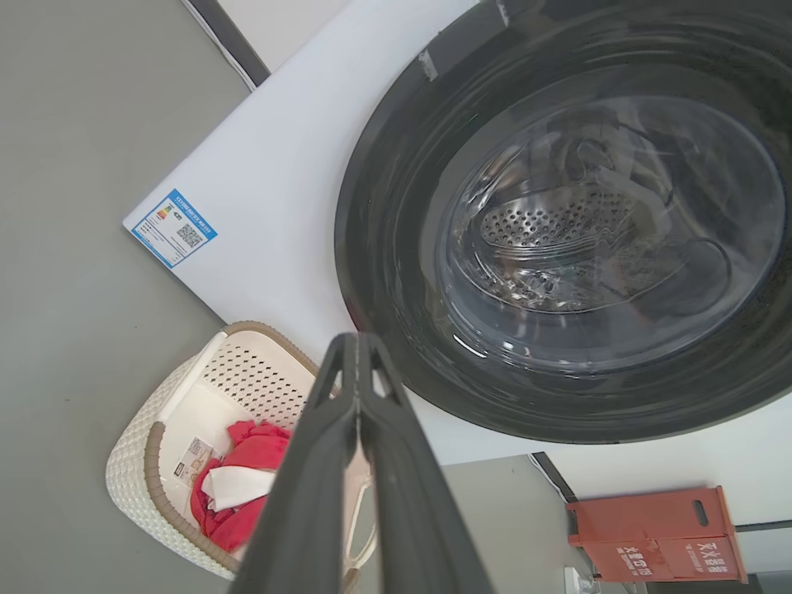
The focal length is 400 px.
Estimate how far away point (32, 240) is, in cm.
44.6
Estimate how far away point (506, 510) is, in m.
1.058
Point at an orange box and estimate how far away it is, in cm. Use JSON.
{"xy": [652, 537], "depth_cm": 116.3}
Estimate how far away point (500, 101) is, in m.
0.303
